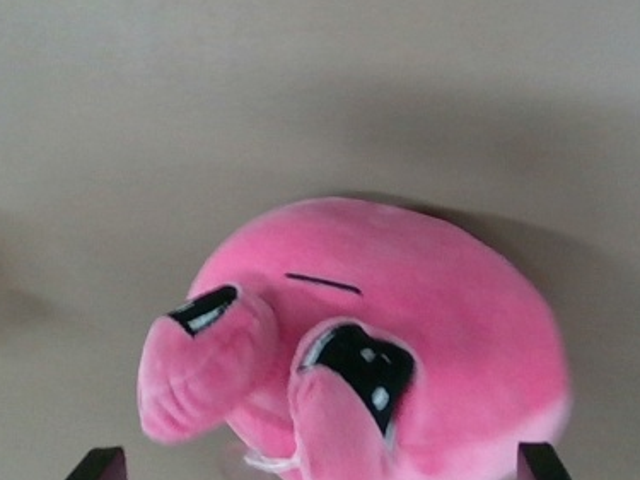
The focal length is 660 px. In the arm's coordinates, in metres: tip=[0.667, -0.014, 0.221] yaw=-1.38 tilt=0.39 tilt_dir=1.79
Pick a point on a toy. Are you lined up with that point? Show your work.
Toy: pixel (383, 361)
Spot straight below the gripper: (409, 364)
Offset right in the image: about -0.006 m
Offset up in the image: about 0.003 m
Image right, in the arm's axes = (cos(yaw), sin(yaw)) = (cos(-1.38), sin(-1.38)) = (0.190, -0.982)
Image up, in the arm's axes = (-sin(yaw), cos(yaw)) = (0.982, 0.190)
Move = offset right * image right + offset up * image up = -0.006 * (0.190, -0.982) + 0.003 * (0.982, 0.190) = (0.002, 0.006) m
Target = tip + move = (0.667, -0.014) + (0.002, 0.006) = (0.669, -0.008) m
Length of the move = sqrt(0.002^2 + 0.006^2) = 0.006 m
Lined up (within 0.02 m)? 0.006 < 0.02, so yes
